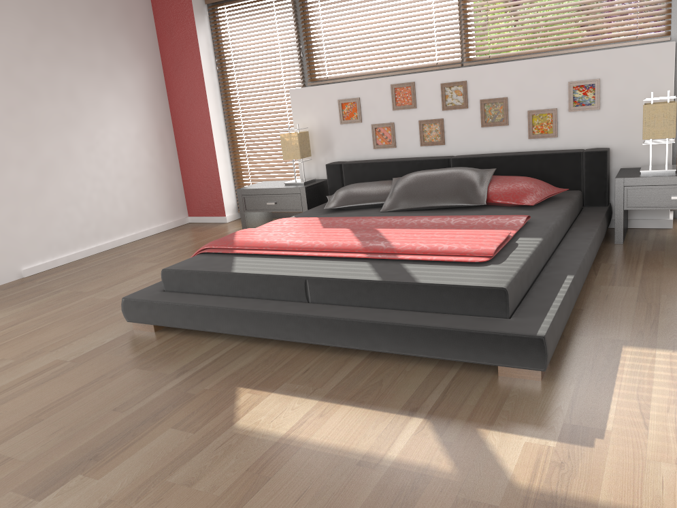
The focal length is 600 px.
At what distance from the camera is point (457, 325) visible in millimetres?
2347

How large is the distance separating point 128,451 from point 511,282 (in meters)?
1.56

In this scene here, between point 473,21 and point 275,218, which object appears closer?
point 473,21

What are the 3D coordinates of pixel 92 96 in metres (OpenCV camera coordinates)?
(-2.13, -1.36, 5.22)

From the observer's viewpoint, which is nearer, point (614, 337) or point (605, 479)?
point (605, 479)

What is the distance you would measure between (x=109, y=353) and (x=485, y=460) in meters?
1.96

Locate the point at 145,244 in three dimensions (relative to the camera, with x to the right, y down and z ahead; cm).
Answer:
(-174, -9, 546)

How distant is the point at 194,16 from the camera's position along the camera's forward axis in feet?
18.3

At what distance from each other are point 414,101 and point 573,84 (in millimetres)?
1157

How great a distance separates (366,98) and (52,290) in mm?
2773

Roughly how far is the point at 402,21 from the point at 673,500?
13.6ft

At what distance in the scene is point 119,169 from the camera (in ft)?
18.0

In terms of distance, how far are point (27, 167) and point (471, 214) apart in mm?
3428

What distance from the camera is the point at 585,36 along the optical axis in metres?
4.30

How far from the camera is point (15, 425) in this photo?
2.34 m

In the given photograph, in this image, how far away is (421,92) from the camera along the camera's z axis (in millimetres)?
4638

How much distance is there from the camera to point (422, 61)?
4848 mm

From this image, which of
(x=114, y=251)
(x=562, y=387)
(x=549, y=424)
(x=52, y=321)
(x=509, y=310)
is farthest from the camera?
(x=114, y=251)

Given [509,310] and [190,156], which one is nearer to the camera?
[509,310]

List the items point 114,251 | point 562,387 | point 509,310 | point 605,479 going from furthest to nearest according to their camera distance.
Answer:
point 114,251
point 509,310
point 562,387
point 605,479

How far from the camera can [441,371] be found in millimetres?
2394

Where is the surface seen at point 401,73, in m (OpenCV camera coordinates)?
(0.51, -1.47, 4.95)

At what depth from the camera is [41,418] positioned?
2.38 meters
